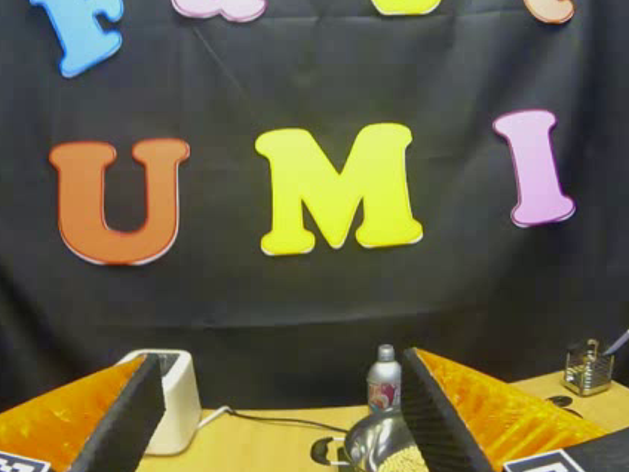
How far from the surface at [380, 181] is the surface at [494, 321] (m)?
~0.442 m
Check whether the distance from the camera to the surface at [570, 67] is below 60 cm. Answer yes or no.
No
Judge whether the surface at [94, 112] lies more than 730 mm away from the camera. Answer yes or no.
Yes
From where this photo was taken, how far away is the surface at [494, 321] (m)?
~1.001 m
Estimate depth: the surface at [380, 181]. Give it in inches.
~39.8 in
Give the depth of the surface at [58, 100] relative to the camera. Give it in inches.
~37.5 in
